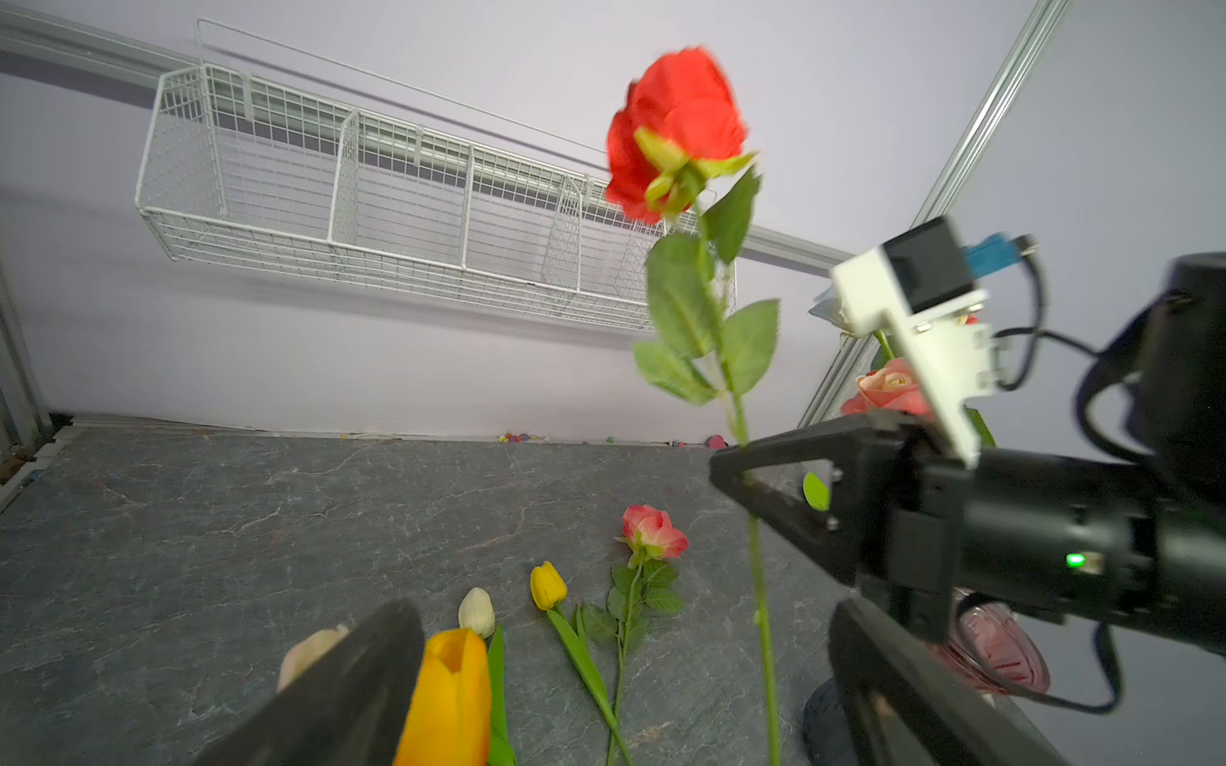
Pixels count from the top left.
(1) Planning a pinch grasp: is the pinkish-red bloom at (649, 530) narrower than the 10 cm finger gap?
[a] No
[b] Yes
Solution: [b]
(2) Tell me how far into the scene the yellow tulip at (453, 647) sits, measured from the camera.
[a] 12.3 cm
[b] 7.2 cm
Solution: [a]
